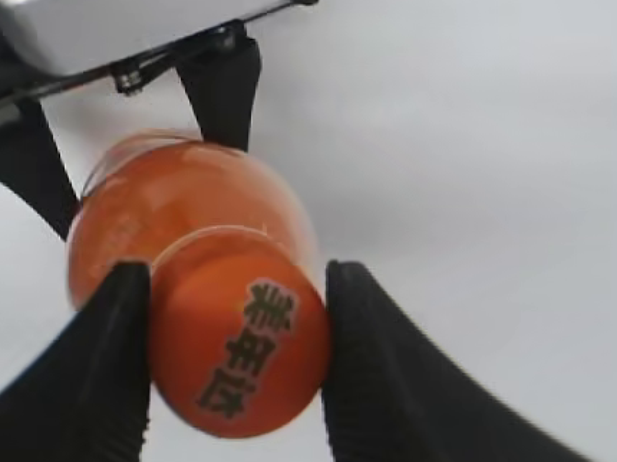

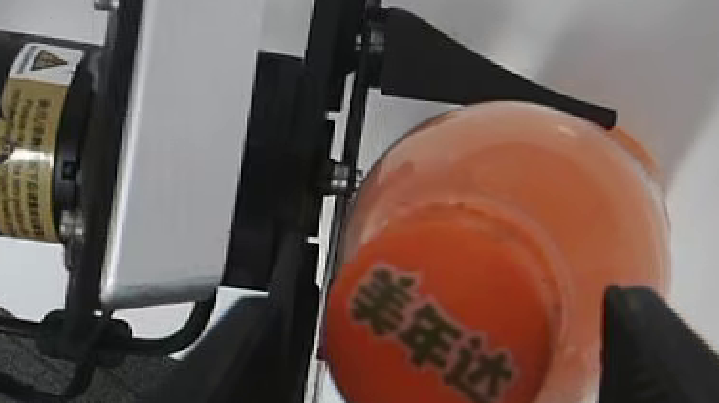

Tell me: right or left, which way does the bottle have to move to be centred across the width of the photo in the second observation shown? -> Left.
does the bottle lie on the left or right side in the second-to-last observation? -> Left.
